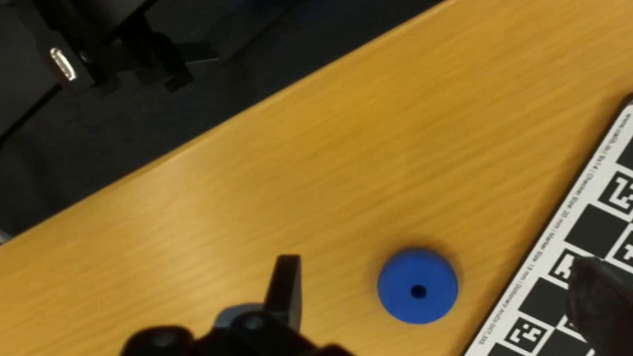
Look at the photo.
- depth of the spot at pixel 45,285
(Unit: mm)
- 268 mm
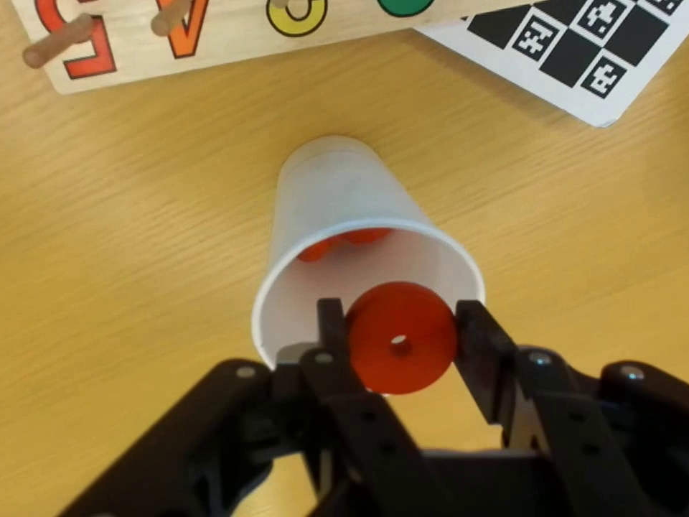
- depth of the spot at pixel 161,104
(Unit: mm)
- 244 mm
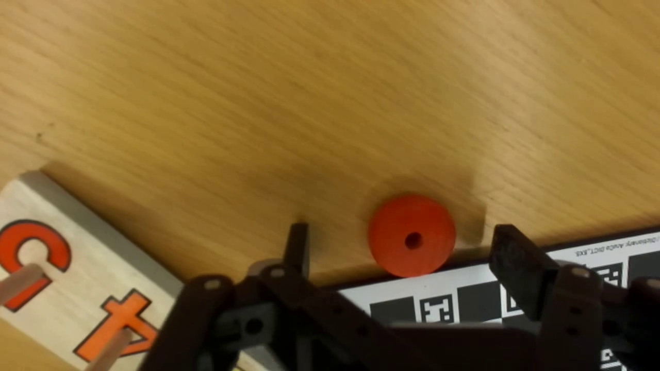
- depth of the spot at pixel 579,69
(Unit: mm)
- 150 mm
